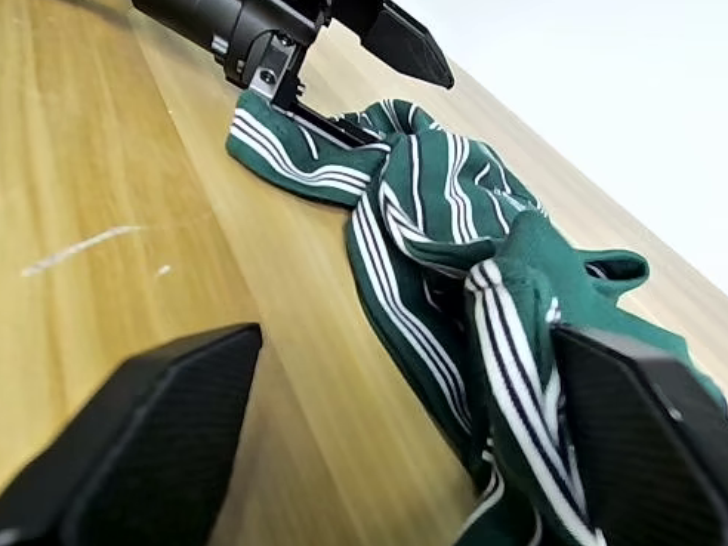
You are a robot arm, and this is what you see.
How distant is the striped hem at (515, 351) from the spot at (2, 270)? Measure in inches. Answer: 4.9 in
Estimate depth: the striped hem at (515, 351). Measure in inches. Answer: 3.6 in
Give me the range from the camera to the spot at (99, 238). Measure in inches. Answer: 5.3 in
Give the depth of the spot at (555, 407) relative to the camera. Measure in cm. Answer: 8.7 cm
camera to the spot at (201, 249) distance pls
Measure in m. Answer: 0.153 m
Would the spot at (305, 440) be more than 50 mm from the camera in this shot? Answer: yes
